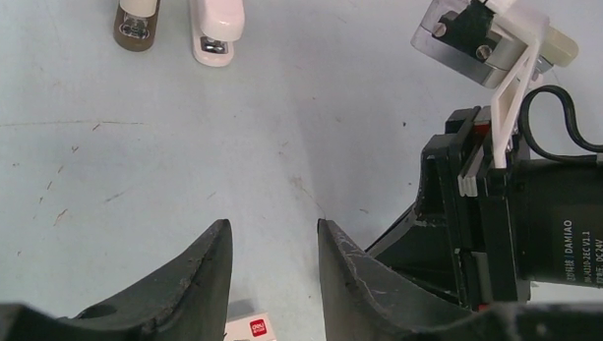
what depth is pixel 592,283 at
Report lengths in centimetres.
17.7 centimetres
what depth is pixel 50,6 at
Report lengths in centimetres.
27.6 centimetres
what depth is pixel 383,155 at
Report lengths in centimetres.
34.7 centimetres
what depth is pixel 147,237 at
Report lengths in centimetres.
24.5 centimetres
